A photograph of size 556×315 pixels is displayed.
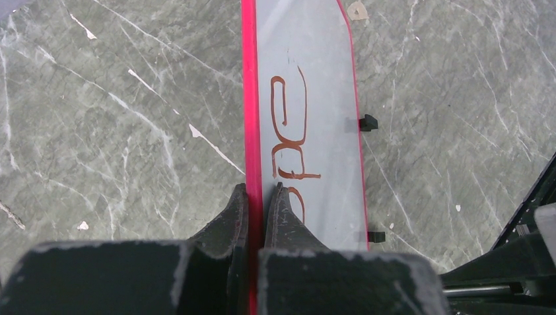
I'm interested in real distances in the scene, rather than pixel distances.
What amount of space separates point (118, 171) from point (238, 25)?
25.9cm

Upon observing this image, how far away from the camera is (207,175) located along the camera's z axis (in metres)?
0.373

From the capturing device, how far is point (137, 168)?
36.4 cm

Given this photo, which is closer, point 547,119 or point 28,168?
point 28,168

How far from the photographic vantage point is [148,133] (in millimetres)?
372

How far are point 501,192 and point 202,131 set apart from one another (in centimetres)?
44.5

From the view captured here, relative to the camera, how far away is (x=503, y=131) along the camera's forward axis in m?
0.438

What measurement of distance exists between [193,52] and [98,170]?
0.200 metres

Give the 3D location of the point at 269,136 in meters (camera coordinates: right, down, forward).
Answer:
(-0.004, -0.011, 0.143)

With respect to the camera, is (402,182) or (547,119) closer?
(402,182)

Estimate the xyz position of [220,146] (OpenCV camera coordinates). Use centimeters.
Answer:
(-7.6, -1.4, 38.1)

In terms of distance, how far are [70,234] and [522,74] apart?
2.285ft

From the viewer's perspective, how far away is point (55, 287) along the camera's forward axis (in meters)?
0.031

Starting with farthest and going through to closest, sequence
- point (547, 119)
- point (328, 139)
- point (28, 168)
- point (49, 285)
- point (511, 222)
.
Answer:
point (547, 119)
point (511, 222)
point (28, 168)
point (328, 139)
point (49, 285)

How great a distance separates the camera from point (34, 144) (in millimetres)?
353

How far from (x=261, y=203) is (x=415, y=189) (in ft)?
1.149

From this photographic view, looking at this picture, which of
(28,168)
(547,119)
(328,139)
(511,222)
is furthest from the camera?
(547,119)

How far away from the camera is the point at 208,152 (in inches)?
14.88

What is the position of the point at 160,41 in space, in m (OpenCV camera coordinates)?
(-0.163, -0.161, 0.393)

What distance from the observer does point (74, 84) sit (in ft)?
1.215

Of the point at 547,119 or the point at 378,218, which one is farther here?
the point at 547,119

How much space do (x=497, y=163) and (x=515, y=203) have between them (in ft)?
0.211

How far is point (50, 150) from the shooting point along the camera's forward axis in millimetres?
354
